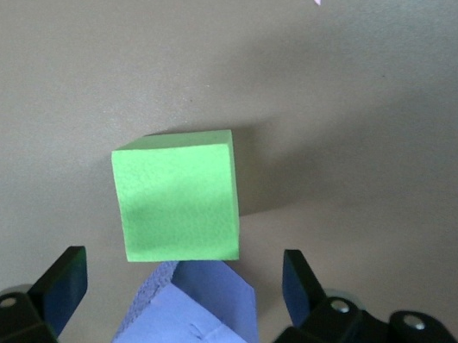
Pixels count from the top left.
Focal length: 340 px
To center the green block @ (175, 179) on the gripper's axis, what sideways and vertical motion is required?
The gripper should go 5 mm left and 42 mm up.

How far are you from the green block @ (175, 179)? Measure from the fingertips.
Looks like 43 mm.

